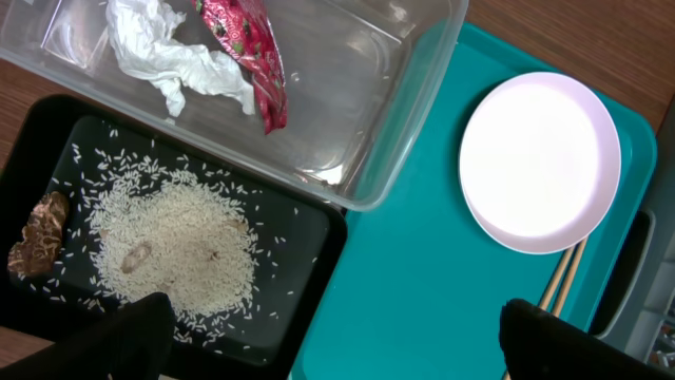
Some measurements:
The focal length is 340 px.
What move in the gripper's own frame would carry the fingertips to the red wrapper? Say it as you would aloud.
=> left by nine centimetres / up by eight centimetres / forward by twenty-four centimetres
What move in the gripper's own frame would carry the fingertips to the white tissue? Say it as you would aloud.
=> left by fourteen centimetres / up by four centimetres / forward by twenty-two centimetres
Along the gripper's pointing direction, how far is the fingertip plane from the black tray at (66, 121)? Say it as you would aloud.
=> twenty-two centimetres
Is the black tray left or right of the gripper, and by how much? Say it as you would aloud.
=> left by twenty-four centimetres
